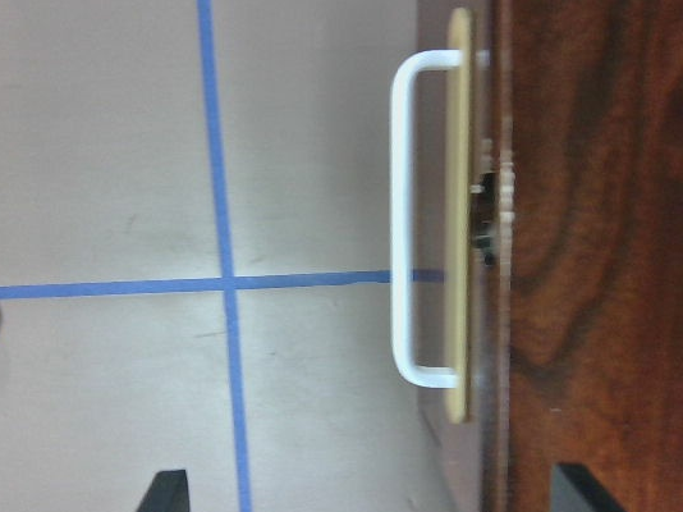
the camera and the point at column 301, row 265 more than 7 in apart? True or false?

true

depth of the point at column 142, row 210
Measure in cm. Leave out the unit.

43.2

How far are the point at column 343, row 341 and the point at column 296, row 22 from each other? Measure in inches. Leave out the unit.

9.4

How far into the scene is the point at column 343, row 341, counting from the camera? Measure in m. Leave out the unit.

0.460

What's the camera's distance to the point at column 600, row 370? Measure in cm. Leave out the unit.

28.1

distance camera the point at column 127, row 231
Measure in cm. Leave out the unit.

43.3

